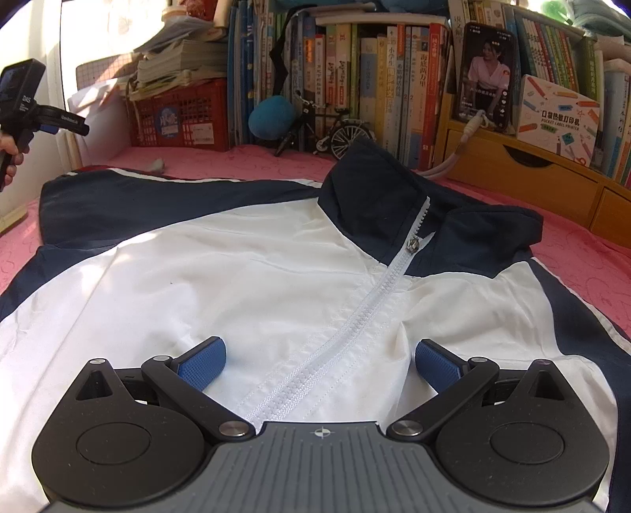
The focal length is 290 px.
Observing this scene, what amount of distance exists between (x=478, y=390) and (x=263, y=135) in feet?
1.476

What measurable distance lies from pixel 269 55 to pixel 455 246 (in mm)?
408

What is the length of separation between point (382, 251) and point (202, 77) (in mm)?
414

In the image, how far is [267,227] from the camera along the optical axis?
0.211m

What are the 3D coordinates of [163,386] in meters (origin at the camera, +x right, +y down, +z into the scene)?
(-0.044, 0.031, 0.069)

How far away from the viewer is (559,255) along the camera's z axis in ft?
0.771

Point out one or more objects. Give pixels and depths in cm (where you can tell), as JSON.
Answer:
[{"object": "white zipper", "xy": [367, 300], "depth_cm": 17.1}, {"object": "pink bedcover", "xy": [584, 253]}, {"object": "jacket", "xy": [252, 284], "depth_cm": 17.1}]

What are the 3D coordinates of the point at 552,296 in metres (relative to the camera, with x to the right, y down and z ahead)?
(0.154, 0.016, 0.154)

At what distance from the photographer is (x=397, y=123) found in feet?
1.273

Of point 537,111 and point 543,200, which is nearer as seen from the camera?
point 537,111

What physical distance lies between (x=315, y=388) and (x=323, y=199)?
163mm

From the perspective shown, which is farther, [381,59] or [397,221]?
[381,59]

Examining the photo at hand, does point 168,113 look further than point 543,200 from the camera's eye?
Yes

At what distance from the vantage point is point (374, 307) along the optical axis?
16.5 centimetres

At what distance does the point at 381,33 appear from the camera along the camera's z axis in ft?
1.053

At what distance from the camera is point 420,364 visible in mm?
120

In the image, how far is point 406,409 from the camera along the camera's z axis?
0.112 meters

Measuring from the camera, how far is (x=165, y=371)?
0.252 feet
